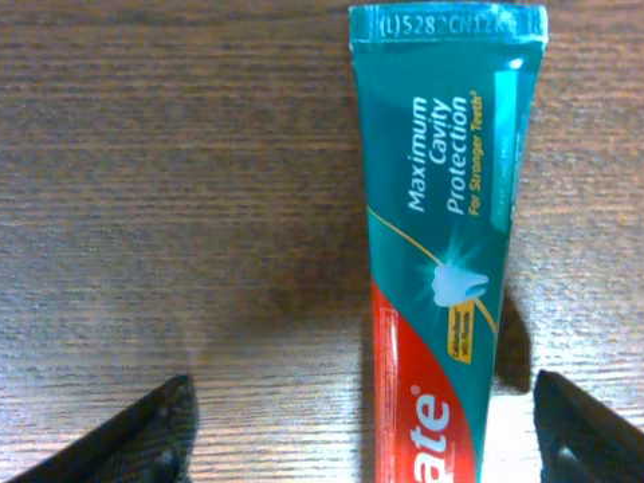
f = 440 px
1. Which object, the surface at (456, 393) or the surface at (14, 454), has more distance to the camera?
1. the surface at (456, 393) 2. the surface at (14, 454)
2
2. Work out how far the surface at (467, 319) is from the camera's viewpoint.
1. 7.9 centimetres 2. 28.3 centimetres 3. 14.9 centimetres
1
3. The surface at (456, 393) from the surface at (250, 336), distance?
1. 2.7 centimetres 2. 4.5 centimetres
2
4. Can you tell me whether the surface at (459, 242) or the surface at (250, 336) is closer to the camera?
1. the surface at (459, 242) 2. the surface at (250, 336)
1
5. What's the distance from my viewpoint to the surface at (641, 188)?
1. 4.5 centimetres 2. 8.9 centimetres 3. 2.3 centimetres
2
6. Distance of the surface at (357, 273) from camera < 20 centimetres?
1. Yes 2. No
1
